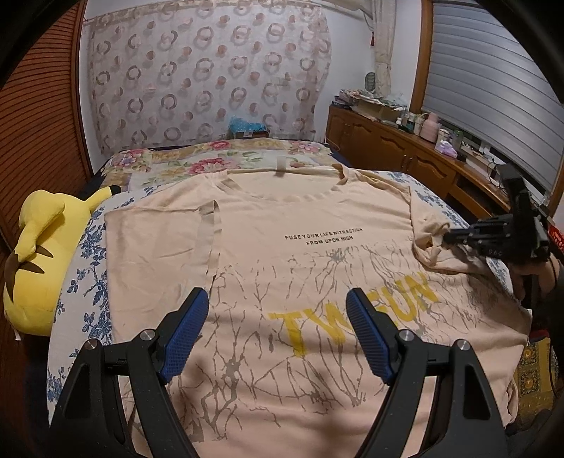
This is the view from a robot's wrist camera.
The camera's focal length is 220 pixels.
**What's the depth to the point at (304, 213)?**
approximately 27.6 cm

**how far apart the point at (220, 156) and the point at (166, 365)**
approximately 118.9 cm

**Can you tell how far the point at (386, 80) is from the camera?**
approximately 146.1 cm

